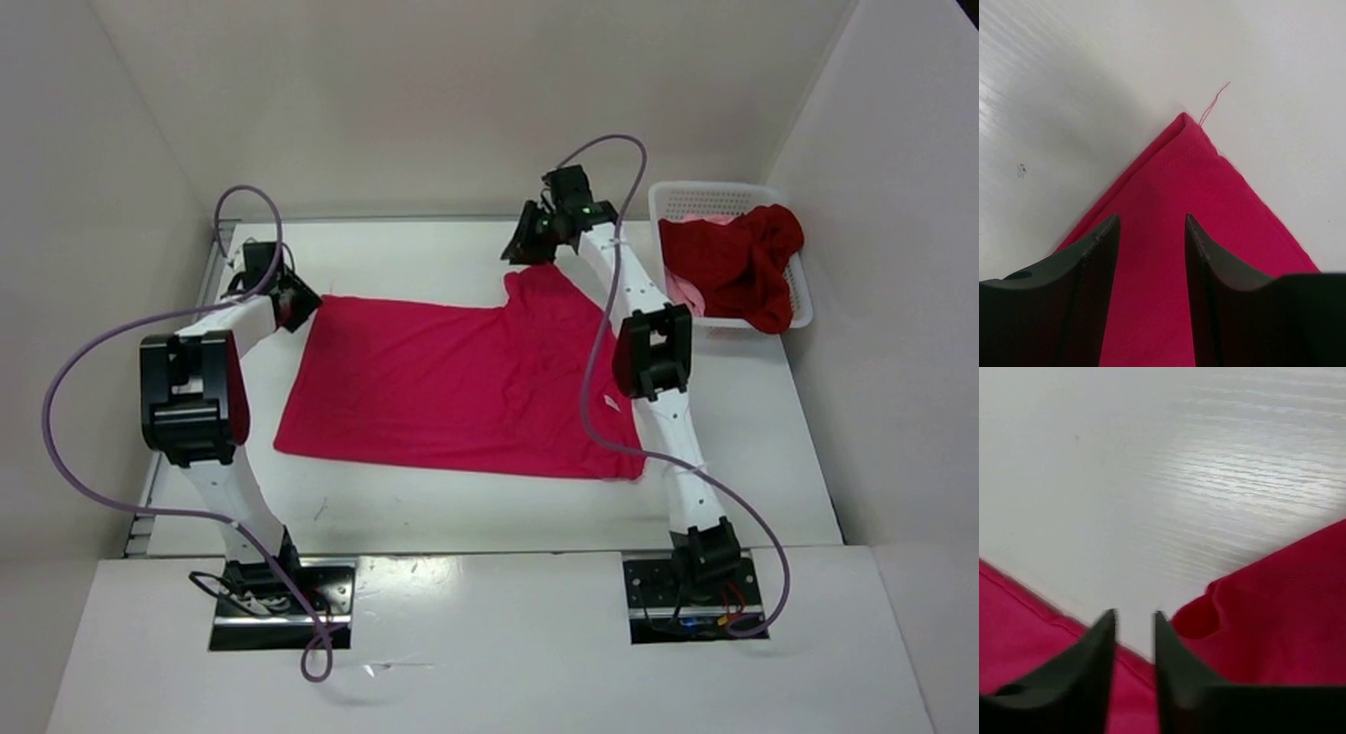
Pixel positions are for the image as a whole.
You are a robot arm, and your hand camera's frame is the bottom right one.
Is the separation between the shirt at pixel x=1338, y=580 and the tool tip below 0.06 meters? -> No.
